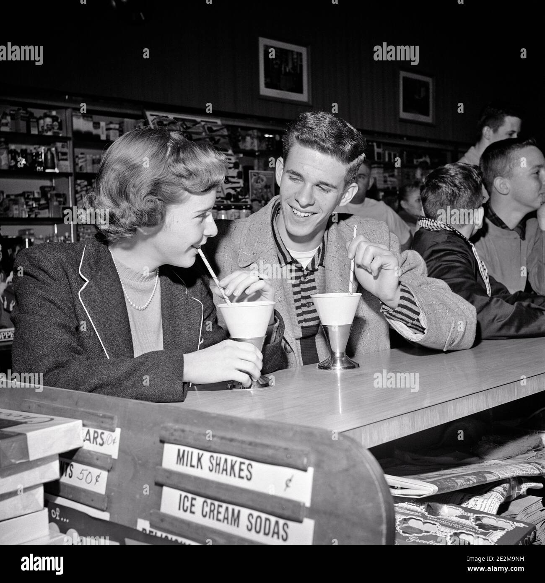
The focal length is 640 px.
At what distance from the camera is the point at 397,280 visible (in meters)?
1.81

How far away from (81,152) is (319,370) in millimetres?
4839

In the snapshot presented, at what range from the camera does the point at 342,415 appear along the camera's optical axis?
112cm

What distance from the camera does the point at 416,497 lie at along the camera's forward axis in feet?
4.27

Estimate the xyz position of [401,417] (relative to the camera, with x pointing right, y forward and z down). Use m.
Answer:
(0.23, 1.12, 0.22)

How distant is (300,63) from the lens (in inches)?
286

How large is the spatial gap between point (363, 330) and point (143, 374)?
1.10 metres

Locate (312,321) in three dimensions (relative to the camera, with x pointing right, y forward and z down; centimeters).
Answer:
(14, 216, 10)

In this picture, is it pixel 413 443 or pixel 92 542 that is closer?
pixel 92 542

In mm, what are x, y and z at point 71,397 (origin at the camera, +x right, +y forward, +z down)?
(-366, 1168, 194)

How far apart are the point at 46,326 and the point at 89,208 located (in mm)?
474

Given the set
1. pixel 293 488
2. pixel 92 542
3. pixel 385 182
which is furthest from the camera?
pixel 385 182

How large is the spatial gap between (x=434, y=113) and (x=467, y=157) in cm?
486

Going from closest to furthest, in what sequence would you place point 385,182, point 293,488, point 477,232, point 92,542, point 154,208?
1. point 293,488
2. point 92,542
3. point 154,208
4. point 477,232
5. point 385,182

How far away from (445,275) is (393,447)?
94 centimetres

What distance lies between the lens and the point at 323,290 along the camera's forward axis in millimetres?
2260

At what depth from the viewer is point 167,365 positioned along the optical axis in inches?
52.0

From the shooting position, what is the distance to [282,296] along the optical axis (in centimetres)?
213

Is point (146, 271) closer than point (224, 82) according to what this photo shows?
Yes

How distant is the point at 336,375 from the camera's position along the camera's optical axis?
1565 mm

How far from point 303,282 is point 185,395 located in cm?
98

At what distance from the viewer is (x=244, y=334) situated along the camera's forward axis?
146cm

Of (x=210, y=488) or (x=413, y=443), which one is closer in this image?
(x=210, y=488)
